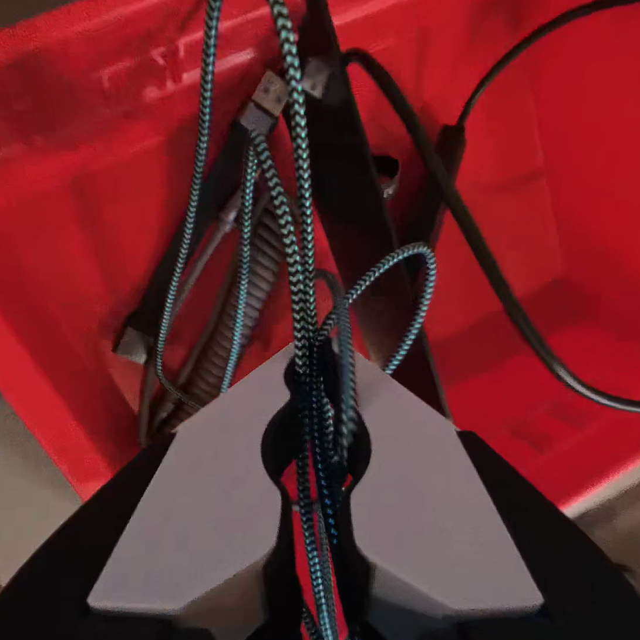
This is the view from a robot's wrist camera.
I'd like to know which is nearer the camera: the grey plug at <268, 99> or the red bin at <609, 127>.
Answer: The grey plug
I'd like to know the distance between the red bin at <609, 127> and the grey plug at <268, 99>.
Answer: 6.4 inches
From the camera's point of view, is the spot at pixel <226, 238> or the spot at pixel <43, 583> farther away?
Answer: The spot at pixel <226, 238>
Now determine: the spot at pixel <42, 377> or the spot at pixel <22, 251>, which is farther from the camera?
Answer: The spot at pixel <22, 251>
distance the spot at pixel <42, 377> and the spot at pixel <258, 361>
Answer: 4.0 inches
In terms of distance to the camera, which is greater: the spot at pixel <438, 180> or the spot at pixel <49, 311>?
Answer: The spot at pixel <49, 311>
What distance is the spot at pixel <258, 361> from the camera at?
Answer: 9.7 inches
